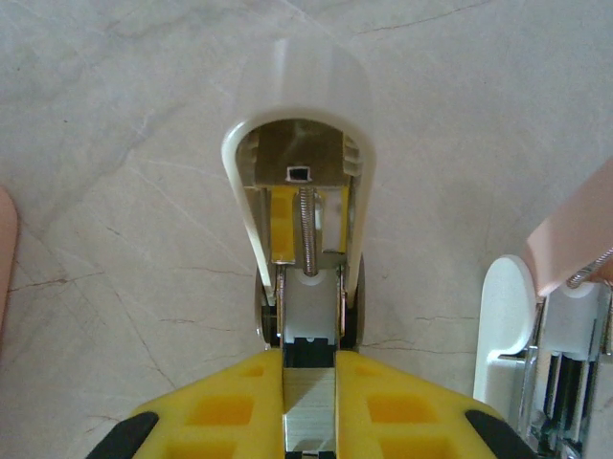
Input: Check: point (392, 382) nearer than 10 centimeters to camera? Answer in JSON.
Output: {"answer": true}
Input: What's the camera depth reading for point (55, 283)? Answer in centimetres. Round it. Answer in JSON.
Output: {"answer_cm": 12}
Input: Could you tell me how far apart point (507, 306) and point (469, 380) really are? Answer in centimetres. Round it. Answer in JSON.
Output: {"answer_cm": 3}
